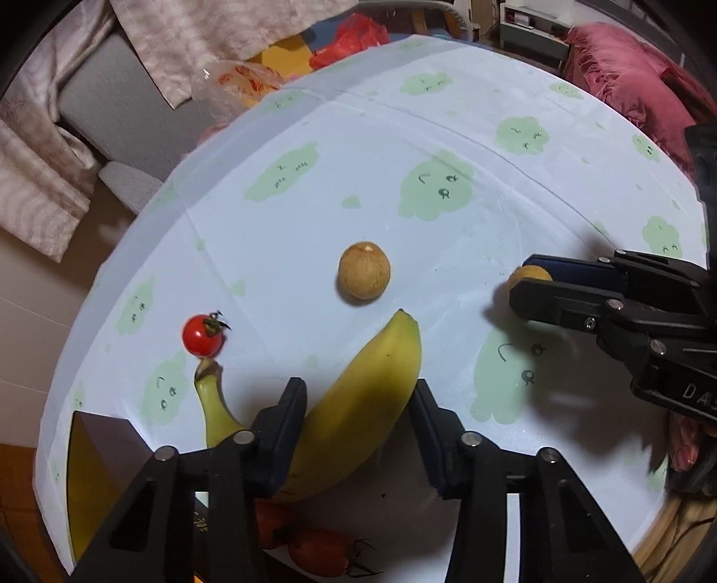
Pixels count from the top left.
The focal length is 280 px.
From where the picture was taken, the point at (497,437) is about 10.9 centimeters away.
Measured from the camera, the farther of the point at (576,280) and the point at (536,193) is the point at (536,193).
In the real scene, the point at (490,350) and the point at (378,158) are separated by 15.2 centimeters, point to point.
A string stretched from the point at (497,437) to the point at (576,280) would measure 8.8 centimeters.
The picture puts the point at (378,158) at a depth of 18.0 centimeters.
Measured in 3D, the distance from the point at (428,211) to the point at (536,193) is 8.2 centimeters.
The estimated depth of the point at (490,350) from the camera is 12.4 centimeters.
